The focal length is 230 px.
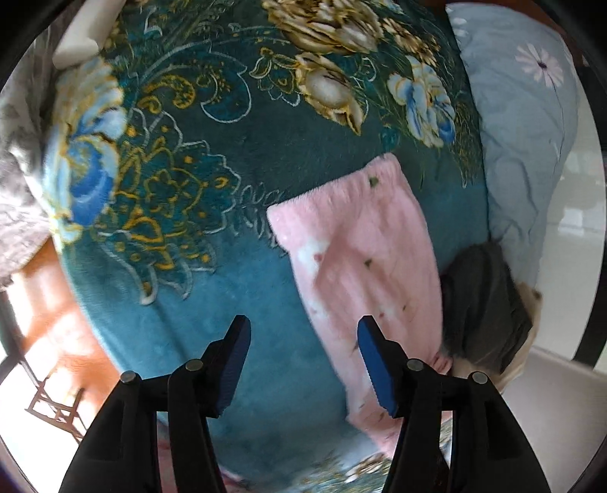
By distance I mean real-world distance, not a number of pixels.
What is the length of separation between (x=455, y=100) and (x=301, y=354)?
58.3cm

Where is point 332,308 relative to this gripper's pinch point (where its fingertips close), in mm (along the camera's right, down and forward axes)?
(31, 15, 106)

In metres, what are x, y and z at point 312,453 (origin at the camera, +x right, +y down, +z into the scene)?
(0.018, 0.357, 0.320)

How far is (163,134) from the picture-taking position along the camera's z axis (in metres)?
0.171

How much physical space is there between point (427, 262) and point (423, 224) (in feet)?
0.189

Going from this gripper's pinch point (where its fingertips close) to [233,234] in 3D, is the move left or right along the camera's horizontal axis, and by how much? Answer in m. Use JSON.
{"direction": "left", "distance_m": 0.068}

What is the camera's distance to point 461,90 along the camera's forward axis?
1.135ft

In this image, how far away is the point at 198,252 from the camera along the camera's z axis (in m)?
0.208

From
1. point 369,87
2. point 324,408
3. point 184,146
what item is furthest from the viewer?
point 324,408

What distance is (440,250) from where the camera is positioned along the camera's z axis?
0.363 metres

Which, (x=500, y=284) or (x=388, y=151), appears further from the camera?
(x=500, y=284)

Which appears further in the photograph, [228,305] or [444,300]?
[444,300]

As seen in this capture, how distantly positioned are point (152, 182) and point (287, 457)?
0.452m

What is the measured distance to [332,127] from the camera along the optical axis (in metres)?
0.247

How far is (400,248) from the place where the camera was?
26.3 cm

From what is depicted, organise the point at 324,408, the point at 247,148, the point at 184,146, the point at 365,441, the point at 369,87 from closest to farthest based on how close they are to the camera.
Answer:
the point at 184,146
the point at 247,148
the point at 369,87
the point at 324,408
the point at 365,441

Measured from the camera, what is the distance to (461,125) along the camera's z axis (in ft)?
1.167

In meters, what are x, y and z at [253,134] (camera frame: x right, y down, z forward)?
(-0.050, -0.130, 0.211)

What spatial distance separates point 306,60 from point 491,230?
53.4cm

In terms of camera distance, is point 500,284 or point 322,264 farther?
point 500,284

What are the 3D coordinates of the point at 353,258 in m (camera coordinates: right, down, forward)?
(0.053, -0.002, 0.238)

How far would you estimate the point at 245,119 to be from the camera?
20.4 cm

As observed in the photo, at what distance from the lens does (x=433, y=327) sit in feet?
1.105

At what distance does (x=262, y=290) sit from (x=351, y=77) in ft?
1.002

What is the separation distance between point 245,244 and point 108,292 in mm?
155

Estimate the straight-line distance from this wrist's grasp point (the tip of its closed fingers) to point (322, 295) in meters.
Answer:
0.097

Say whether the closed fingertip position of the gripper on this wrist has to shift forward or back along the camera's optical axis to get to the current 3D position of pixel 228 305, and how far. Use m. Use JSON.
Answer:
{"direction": "forward", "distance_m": 0.099}
